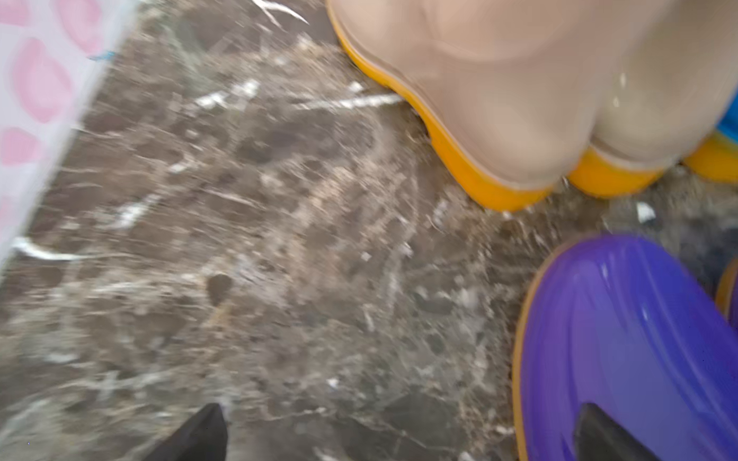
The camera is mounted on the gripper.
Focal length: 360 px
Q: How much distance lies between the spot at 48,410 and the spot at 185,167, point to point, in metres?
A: 0.135 metres or so.
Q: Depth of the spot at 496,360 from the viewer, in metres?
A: About 0.166 metres from the camera.
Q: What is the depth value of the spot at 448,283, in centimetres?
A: Roughly 18.4 centimetres from the viewpoint.
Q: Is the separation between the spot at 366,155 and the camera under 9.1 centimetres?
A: No
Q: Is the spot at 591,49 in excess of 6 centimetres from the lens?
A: Yes
